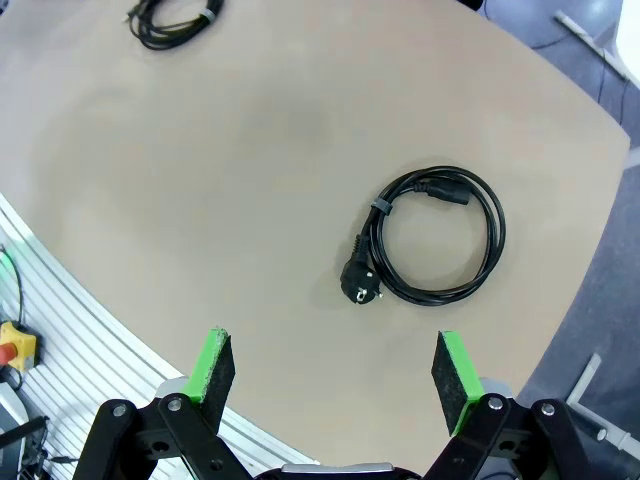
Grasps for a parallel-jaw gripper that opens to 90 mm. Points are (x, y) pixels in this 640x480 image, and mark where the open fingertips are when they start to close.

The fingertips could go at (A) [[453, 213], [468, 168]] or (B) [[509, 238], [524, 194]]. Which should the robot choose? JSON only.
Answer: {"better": "A", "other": "misses"}

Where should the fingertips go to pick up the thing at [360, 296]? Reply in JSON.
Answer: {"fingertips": [[355, 214], [395, 239]]}

